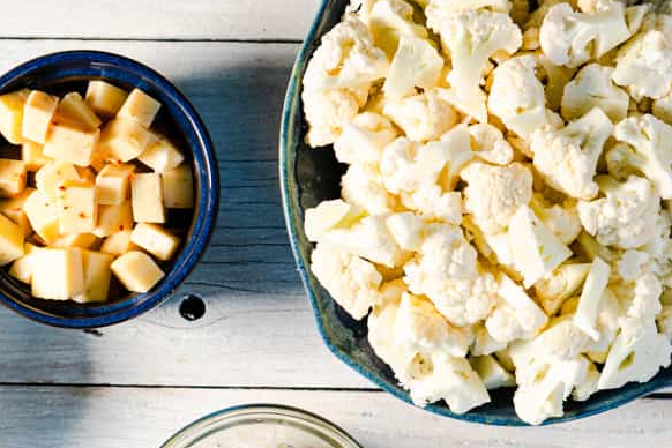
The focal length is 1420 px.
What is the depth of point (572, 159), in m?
0.444
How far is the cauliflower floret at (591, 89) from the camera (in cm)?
45.1
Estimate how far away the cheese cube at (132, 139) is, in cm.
48.7
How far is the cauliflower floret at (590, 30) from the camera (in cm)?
44.4
